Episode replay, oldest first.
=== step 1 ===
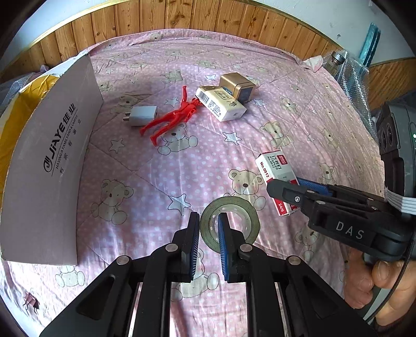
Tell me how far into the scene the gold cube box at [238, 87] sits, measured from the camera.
0.245 m

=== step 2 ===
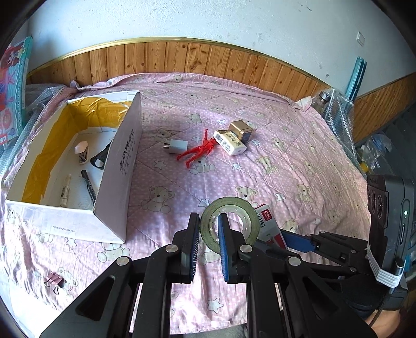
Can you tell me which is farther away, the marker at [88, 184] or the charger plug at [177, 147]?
the charger plug

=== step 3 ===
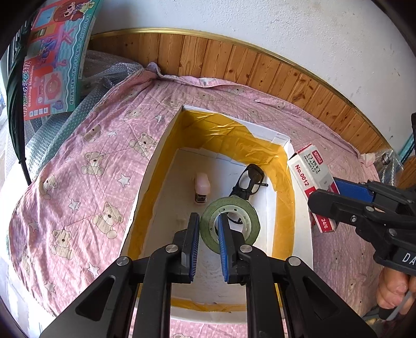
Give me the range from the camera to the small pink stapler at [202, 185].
0.275 m

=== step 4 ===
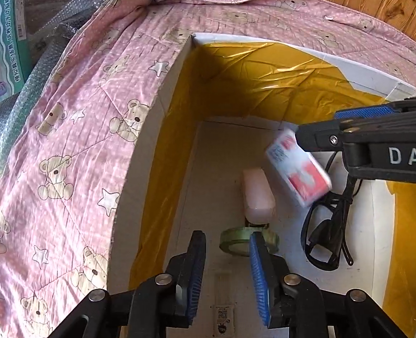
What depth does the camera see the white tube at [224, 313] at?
0.165 m

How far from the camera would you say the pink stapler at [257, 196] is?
0.179 m

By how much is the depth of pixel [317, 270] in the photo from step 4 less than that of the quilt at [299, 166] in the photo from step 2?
0.248 m

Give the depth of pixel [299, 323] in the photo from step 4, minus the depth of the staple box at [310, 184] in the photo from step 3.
-0.052 m

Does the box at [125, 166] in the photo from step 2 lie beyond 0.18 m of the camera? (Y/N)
Y

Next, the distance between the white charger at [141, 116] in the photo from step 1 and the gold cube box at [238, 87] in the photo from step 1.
0.169 m

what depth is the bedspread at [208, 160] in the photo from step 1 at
0.218 m

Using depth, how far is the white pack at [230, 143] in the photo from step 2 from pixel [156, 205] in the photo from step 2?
0.222 m

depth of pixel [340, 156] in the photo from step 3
0.550 m

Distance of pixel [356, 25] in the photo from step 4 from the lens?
0.341 m

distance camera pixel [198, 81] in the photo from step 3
0.527 m

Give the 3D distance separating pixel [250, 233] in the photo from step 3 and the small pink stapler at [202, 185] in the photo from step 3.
0.164 m

